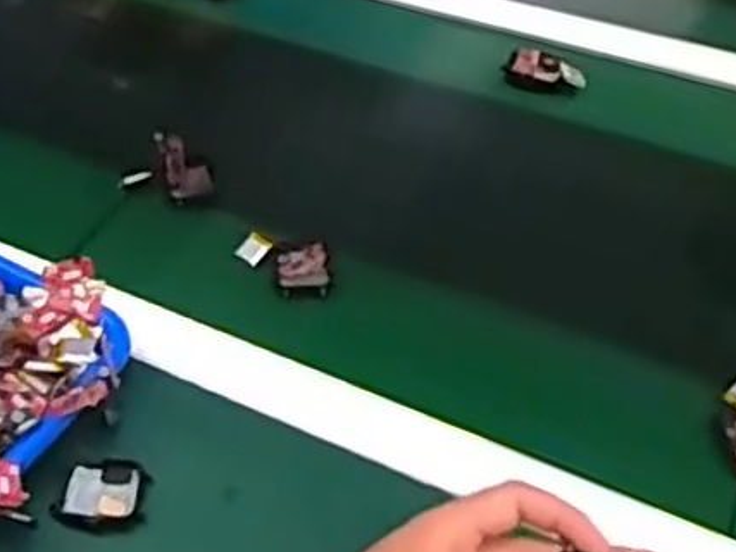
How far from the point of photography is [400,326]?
0.660 meters

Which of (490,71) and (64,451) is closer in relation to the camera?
(64,451)

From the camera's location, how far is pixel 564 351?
0.645 meters

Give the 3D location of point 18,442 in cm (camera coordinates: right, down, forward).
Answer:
(-17.8, 8.5, 53.8)

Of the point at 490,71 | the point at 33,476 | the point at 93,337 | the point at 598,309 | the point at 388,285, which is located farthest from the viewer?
the point at 598,309

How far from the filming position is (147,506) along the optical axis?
552 mm

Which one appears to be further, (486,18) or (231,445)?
(486,18)

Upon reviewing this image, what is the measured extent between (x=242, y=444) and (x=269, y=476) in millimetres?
23

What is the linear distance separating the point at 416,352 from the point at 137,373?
6.69 inches

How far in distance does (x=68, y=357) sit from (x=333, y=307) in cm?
16.5

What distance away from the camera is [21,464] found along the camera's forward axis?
0.524m

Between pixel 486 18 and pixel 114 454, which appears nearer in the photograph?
pixel 114 454

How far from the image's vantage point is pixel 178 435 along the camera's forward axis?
0.565 m

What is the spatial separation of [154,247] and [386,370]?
0.549ft

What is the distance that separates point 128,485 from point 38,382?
7.3cm

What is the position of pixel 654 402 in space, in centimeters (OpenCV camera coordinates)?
(15.5, 6.9, 62.6)

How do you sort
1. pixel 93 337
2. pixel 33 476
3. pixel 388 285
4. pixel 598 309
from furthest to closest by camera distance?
pixel 598 309
pixel 388 285
pixel 93 337
pixel 33 476

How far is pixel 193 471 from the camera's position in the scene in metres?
0.560

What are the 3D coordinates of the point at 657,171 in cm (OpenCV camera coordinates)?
(22.6, -8.3, 89.7)

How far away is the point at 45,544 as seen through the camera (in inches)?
20.90

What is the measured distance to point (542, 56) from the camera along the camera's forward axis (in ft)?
2.751

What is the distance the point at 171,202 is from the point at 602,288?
39.5cm

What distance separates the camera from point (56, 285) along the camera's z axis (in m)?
0.594
